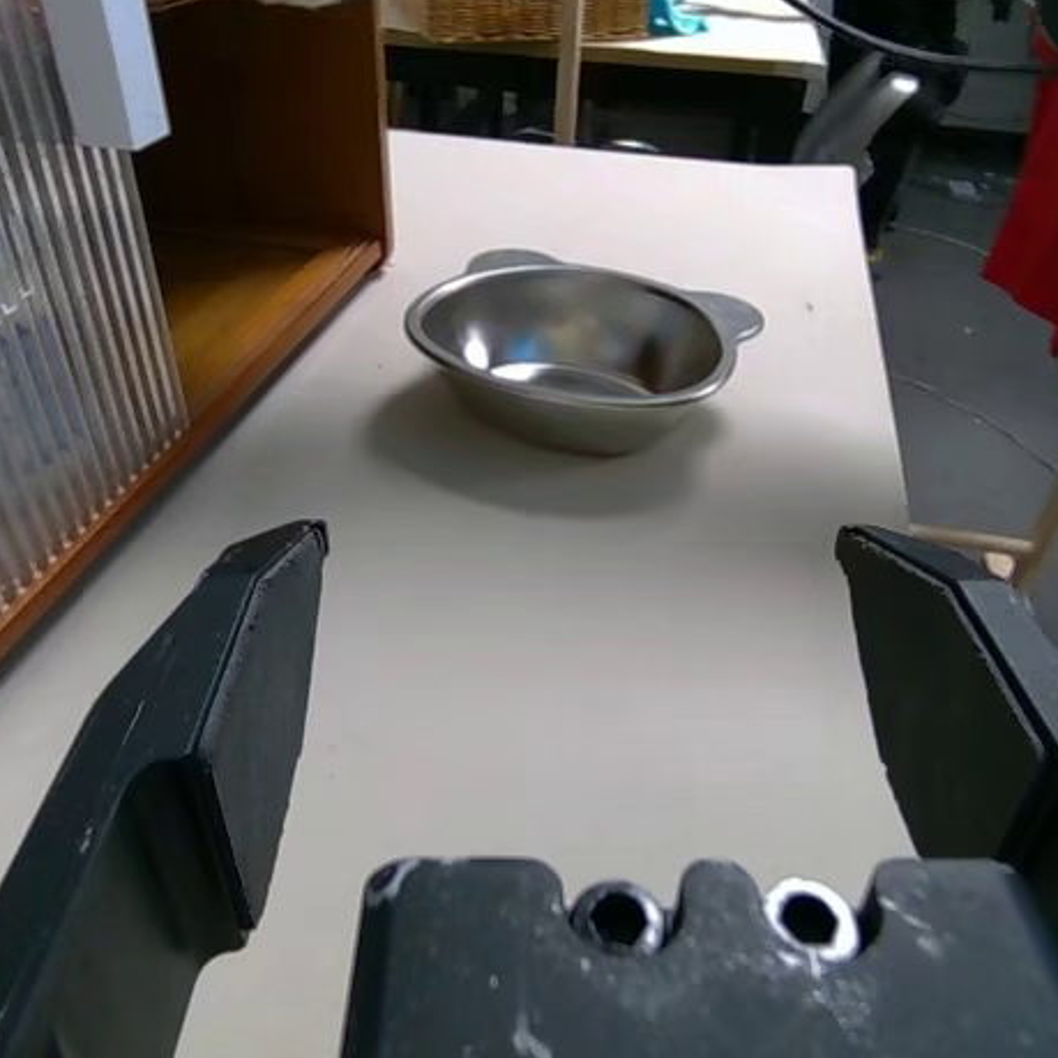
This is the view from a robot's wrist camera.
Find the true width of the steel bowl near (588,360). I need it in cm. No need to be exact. About 14 centimetres
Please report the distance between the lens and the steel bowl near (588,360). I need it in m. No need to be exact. About 0.43 metres
